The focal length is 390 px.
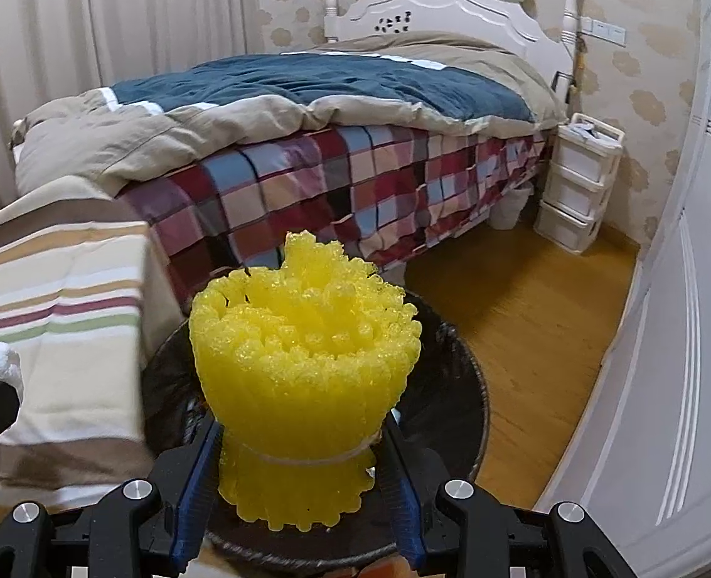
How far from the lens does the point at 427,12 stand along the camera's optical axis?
5.637ft

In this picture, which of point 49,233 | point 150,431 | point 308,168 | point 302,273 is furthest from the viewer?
point 308,168

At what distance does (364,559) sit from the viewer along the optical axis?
176 millimetres

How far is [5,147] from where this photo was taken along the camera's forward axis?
1204 mm

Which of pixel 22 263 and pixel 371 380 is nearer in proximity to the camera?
pixel 371 380

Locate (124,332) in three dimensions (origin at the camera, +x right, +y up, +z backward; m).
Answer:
(-0.146, -0.026, -0.214)

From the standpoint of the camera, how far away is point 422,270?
1.373m

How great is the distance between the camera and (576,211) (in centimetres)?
148.4

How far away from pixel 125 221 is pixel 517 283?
1.321 metres

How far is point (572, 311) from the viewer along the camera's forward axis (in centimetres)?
125.4

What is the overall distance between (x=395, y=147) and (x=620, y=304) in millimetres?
1185

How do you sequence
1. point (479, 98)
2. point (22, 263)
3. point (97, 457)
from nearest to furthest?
1. point (97, 457)
2. point (22, 263)
3. point (479, 98)

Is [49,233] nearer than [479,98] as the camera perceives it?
Yes

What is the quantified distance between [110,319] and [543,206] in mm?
1746

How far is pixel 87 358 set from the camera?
0.629ft

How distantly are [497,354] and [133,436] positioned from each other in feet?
3.531

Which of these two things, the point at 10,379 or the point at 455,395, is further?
the point at 455,395

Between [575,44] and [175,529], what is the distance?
2059 millimetres

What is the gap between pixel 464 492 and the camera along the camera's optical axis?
0.074 meters

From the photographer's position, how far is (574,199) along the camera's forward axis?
4.819 ft

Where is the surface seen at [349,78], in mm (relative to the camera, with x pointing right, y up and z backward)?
(2, 460, -761)

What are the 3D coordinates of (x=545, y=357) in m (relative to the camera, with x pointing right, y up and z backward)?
(0.593, -0.196, -1.083)

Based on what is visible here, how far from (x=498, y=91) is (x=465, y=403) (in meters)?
1.172
